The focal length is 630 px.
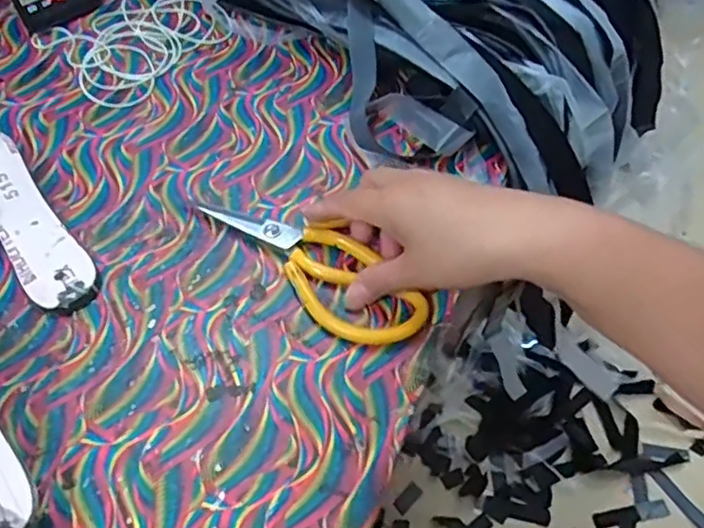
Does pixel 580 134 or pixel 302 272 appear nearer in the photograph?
pixel 302 272

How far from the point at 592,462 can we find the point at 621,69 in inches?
27.73

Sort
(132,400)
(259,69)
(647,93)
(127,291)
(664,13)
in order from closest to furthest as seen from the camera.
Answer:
1. (132,400)
2. (127,291)
3. (259,69)
4. (647,93)
5. (664,13)

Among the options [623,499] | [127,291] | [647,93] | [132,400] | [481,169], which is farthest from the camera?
[623,499]

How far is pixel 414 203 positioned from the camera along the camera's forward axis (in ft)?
1.215

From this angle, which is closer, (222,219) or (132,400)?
(132,400)

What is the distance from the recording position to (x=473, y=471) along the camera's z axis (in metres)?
1.025

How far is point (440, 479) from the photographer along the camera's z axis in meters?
1.029

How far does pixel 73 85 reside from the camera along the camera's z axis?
1.726 ft

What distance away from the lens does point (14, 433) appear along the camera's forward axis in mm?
356

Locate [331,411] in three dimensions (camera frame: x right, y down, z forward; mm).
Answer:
(-13, 89, 377)

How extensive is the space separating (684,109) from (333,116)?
1228mm

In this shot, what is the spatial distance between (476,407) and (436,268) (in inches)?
30.70

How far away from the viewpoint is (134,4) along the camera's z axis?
0.595 m

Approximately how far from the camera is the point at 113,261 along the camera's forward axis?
1.405 feet

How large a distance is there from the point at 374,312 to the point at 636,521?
2.725ft

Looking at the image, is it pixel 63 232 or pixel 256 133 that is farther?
pixel 256 133

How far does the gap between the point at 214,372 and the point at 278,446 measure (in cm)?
6.2

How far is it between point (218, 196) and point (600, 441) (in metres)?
0.867

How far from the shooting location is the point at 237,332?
40.4cm

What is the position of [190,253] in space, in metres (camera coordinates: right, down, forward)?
(-0.114, -0.007, 0.437)

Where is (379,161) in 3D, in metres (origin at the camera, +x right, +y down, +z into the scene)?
(0.021, -0.079, 0.486)

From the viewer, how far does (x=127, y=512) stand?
1.109ft
